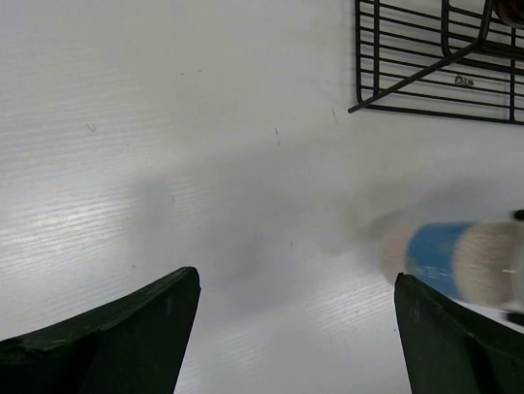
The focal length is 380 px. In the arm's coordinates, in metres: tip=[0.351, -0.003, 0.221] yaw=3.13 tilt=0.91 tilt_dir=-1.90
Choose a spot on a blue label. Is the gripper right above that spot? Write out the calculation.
Blue label: at (433, 243)
Spot straight below the gripper: (217, 247)
Error right in the picture: about 0.137 m
Error up in the picture: about 0.009 m
Picture right, in the arm's axes = (cos(yaw), sin(yaw)) = (cos(3.13), sin(3.13)) = (-1.000, 0.012)
Picture up, in the arm's axes = (-sin(yaw), cos(yaw)) = (-0.012, -1.000)
Move = error right * picture right + error up * picture up = 0.137 * (-1.000, 0.012) + 0.009 * (-0.012, -1.000) = (-0.137, -0.007) m
New position = tip + move = (0.351, -0.003) + (-0.137, -0.007) = (0.214, -0.010) m
Distance to move = sqrt((-0.137)^2 + (-0.007)^2) = 0.137 m
Lined up (within 0.02 m)? 0.137 >= 0.02, so no
